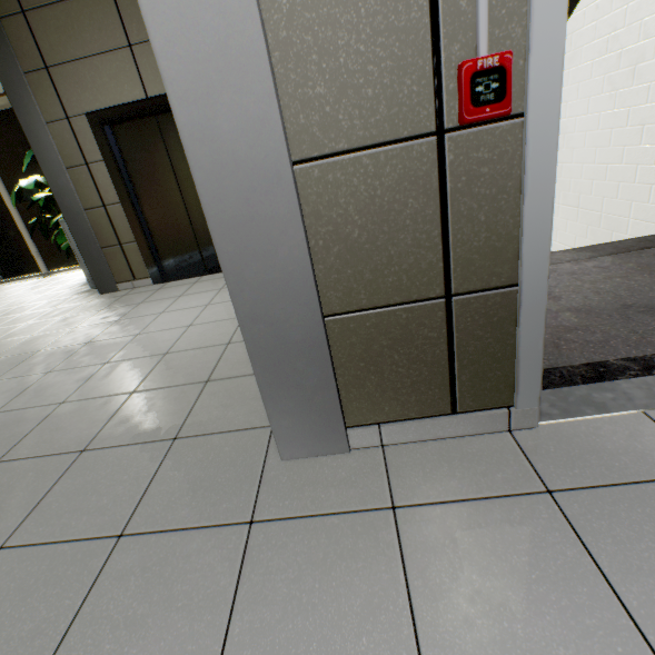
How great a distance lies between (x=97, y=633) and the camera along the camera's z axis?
103 cm

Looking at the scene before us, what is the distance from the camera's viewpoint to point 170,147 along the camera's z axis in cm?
425

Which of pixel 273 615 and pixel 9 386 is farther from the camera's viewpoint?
pixel 9 386

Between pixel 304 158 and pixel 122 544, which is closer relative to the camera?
pixel 304 158

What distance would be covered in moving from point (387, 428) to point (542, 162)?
1.04 metres

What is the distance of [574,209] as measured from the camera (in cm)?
440

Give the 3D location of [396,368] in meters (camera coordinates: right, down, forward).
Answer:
(0.26, 0.15, 1.34)

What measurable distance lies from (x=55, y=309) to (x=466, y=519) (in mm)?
5418

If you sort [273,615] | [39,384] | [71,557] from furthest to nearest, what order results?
[39,384] > [71,557] > [273,615]

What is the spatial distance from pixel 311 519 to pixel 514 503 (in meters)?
0.66

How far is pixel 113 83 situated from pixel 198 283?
2373 millimetres

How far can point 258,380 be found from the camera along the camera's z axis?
1335mm

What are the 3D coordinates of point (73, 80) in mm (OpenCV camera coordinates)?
(-2849, -2774, 3858)

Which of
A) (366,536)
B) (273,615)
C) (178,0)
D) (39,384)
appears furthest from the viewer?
(39,384)

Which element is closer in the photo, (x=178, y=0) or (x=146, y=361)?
(x=178, y=0)

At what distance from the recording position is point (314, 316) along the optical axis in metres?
1.22

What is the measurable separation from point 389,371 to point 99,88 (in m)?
4.75

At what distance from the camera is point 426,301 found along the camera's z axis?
4.01 ft

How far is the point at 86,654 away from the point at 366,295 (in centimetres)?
131

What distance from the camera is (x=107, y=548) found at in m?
1.27

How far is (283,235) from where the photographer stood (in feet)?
3.61

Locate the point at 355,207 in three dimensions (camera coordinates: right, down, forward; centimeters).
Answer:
(8, -37, 109)

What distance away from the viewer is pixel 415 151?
1024mm
